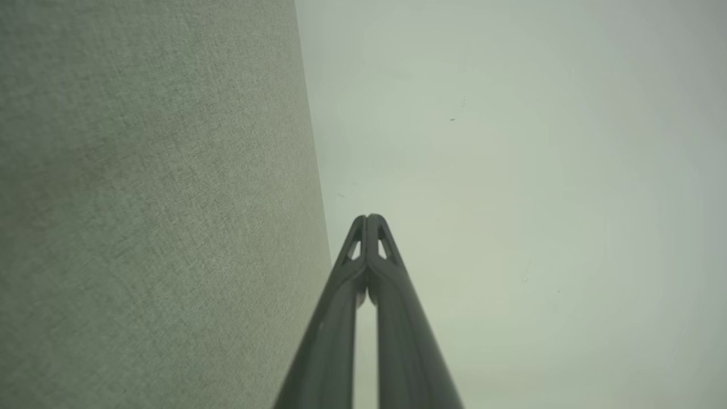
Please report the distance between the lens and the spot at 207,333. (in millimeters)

Around 192 mm

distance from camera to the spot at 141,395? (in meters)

Around 0.142 m

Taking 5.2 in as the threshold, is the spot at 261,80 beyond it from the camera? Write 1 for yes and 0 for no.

1

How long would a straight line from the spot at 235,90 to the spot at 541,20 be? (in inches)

Around 17.8 in

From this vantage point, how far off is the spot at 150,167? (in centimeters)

Around 14.7 cm

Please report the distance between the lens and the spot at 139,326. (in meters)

Around 0.141 m

